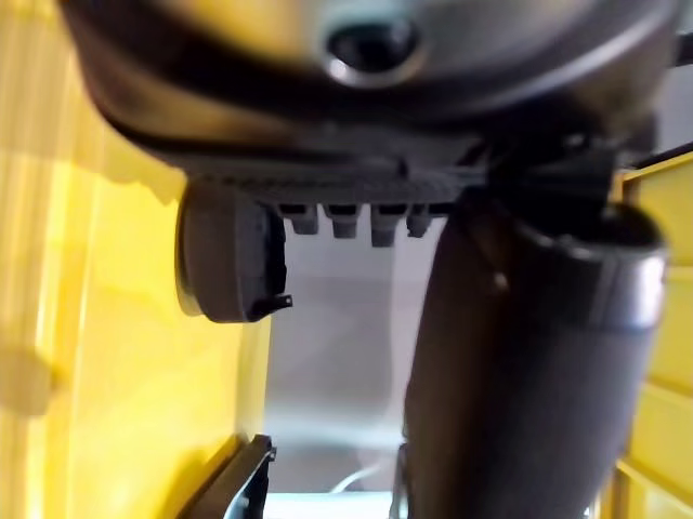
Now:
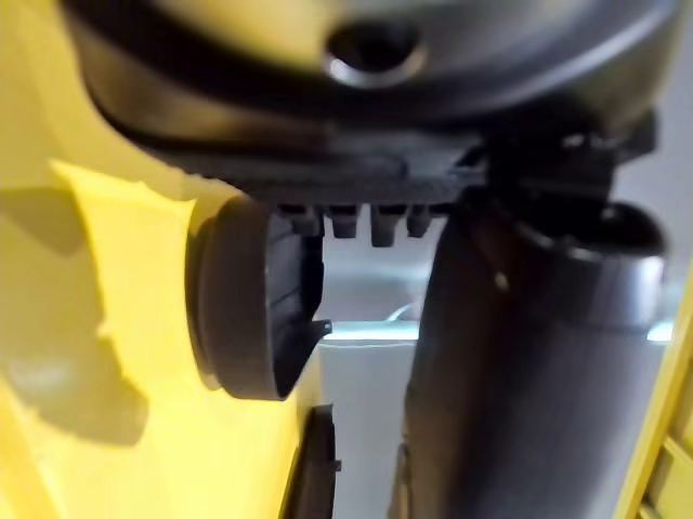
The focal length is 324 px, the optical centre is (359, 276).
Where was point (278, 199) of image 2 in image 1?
on the gripper
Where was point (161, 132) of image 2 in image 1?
on the gripper
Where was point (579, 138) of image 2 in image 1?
on the gripper
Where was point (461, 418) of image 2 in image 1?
on the gripper
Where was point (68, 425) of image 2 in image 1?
out of view
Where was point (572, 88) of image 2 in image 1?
on the gripper
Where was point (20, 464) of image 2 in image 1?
out of view
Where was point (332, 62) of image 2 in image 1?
moved
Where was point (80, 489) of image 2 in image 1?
out of view
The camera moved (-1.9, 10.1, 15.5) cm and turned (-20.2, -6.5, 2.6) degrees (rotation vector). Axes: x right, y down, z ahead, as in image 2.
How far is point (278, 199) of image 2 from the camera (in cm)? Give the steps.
In image 1: it moves with the camera, so can't triangulate
Estimated depth: about 7.8 cm
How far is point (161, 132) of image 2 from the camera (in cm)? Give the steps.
In image 1: it moves with the camera, so can't triangulate
Estimated depth: about 4.8 cm
